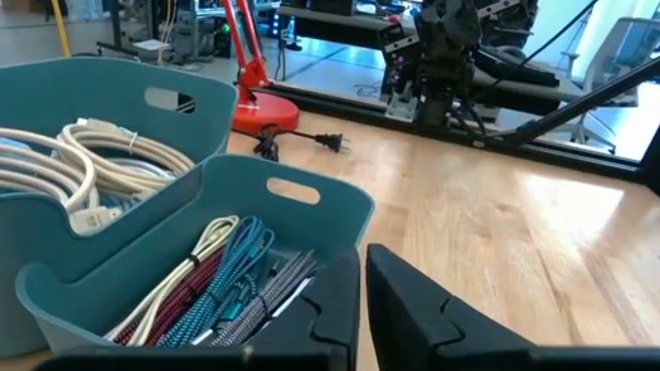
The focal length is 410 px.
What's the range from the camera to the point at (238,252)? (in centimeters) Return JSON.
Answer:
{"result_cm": 30.8}
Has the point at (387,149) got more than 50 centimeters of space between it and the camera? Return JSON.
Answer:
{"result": true}
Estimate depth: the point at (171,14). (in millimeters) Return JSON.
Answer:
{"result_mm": 3686}
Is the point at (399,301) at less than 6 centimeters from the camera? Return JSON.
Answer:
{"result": false}
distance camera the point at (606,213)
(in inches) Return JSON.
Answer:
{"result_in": 21.3}
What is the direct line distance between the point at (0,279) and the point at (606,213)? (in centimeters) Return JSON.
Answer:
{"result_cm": 63.0}
